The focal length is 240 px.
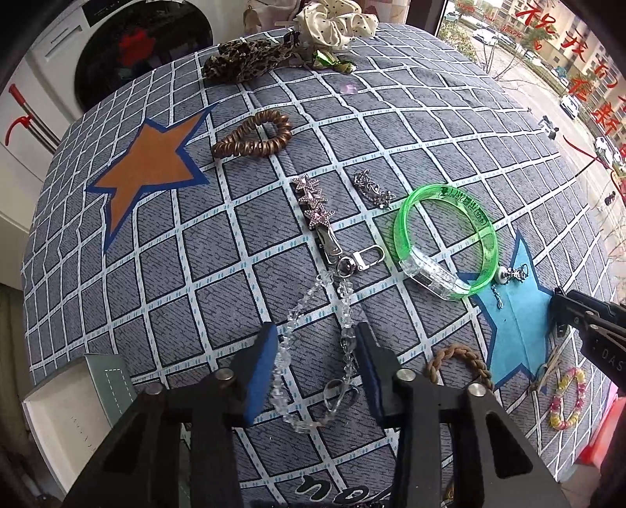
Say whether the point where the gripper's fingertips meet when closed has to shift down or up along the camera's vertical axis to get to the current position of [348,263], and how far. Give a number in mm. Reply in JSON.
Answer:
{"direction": "up", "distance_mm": 37}

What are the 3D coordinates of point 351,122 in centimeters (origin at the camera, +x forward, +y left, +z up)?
(17.0, -2.9, 11.8)

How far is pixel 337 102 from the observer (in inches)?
7.07

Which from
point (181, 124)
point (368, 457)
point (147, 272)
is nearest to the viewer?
point (368, 457)

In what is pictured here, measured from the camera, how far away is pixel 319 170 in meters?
0.158

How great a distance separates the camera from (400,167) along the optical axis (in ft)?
0.522

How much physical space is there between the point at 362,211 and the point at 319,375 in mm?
101

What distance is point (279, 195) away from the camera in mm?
150

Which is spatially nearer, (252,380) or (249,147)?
(252,380)

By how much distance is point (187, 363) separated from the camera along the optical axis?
12.1cm

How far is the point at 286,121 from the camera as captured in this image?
158mm

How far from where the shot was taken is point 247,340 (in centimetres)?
12.6

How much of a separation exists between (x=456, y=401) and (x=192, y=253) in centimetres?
15.8

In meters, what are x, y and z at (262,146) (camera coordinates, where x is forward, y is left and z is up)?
(0.151, 0.037, 0.084)

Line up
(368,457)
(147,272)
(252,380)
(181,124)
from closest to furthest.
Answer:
(252,380) → (368,457) → (147,272) → (181,124)

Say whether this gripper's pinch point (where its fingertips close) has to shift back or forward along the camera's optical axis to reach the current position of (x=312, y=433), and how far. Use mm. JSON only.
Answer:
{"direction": "back", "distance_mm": 19}

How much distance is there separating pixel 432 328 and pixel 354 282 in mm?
55

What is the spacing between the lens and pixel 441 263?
0.140 meters

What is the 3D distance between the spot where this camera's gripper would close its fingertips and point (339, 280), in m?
0.031

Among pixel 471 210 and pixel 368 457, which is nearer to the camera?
pixel 368 457

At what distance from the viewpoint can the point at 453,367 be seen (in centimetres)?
12.1

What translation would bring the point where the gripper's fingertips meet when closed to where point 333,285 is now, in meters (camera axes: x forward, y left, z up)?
(0.005, -0.010, 0.024)

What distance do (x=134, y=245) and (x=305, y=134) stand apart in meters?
0.155

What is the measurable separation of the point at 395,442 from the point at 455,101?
1.060 ft

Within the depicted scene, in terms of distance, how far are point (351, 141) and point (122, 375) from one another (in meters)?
0.235

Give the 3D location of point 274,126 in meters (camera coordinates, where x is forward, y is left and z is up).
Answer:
(0.170, 0.033, 0.114)

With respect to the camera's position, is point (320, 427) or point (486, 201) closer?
point (320, 427)
